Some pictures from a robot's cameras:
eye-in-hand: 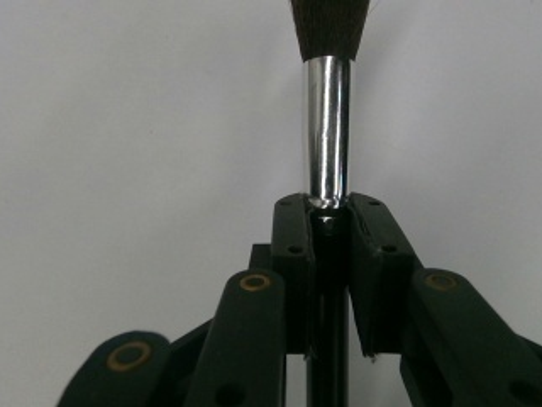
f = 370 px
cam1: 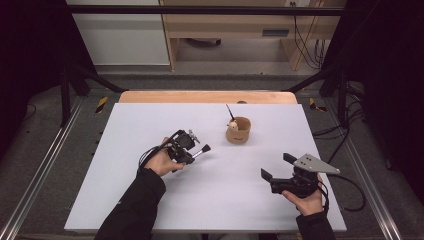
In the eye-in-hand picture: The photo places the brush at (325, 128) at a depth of 0.08 metres.
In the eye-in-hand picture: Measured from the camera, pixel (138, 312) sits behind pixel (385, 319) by 0.06 metres.
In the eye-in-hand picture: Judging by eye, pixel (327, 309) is 0.09 metres from the camera.
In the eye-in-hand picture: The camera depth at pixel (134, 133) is 0.14 metres.
